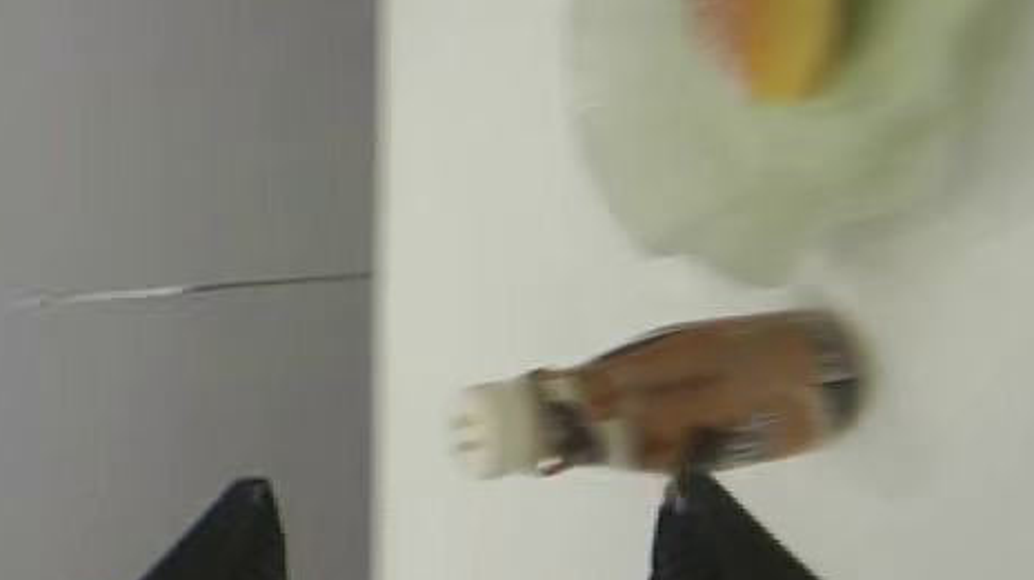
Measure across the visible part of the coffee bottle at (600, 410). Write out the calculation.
Physical size: about 16.2 cm
Edges: (453, 432), (865, 373)
Apparent size = sqrt((865 - 453)^2 + (432 - 373)^2) = 416 px
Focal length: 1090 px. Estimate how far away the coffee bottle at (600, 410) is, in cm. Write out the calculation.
Depth = focal length * physical size / apparent size = 1090 * 16.2 / 416 = 42.4 cm
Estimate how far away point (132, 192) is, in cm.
119.6
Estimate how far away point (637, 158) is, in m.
0.505
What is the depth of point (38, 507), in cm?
119.3
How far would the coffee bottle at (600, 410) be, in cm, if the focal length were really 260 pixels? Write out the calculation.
Depth = focal length * physical size / apparent size = 260 * 16.2 / 416 = 10.1 cm
